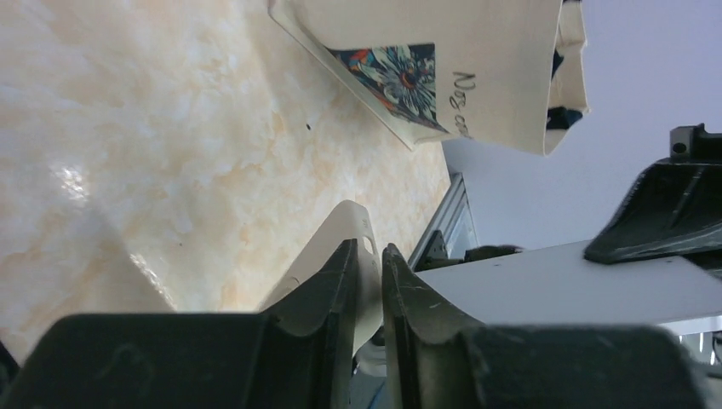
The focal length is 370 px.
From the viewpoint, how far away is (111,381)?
0.03 m

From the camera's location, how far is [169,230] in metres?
0.25

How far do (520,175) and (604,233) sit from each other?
0.65 meters

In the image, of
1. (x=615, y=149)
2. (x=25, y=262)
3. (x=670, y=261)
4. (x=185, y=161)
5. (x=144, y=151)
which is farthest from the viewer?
(x=615, y=149)

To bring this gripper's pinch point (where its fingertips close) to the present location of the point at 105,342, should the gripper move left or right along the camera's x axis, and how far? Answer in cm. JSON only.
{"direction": "left", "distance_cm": 2.4}

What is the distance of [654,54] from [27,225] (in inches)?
31.78

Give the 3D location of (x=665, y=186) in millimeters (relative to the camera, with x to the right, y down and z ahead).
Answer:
(159, -10, 194)

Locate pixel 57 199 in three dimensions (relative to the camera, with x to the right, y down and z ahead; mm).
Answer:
(-170, -3, 200)

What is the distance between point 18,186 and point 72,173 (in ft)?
0.08

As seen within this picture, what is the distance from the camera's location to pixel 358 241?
147mm

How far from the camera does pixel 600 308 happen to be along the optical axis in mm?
147

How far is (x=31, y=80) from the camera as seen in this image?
19.3cm

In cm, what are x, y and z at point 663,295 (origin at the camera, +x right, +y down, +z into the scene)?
(11.7, 3.6, 14.4)

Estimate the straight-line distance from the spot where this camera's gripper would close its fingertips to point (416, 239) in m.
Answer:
0.47

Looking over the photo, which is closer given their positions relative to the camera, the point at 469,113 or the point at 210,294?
the point at 210,294

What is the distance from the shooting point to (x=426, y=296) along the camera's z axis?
3.57 inches

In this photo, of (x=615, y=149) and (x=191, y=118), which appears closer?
(x=191, y=118)

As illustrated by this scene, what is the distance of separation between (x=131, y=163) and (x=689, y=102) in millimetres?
797

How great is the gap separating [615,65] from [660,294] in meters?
0.64

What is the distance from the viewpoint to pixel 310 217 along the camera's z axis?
383 millimetres

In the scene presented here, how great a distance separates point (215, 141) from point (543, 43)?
27.3cm

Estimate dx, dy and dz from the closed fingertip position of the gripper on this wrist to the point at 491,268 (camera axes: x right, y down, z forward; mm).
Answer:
(66, 15, 46)

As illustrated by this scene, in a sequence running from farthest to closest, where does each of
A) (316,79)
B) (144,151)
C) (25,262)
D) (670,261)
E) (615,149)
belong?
(615,149), (316,79), (144,151), (25,262), (670,261)

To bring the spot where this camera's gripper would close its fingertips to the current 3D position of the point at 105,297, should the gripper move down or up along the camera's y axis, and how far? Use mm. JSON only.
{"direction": "down", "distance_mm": 36}

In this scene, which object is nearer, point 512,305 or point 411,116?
point 512,305

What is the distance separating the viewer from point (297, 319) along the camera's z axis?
0.242 ft

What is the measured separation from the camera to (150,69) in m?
0.25
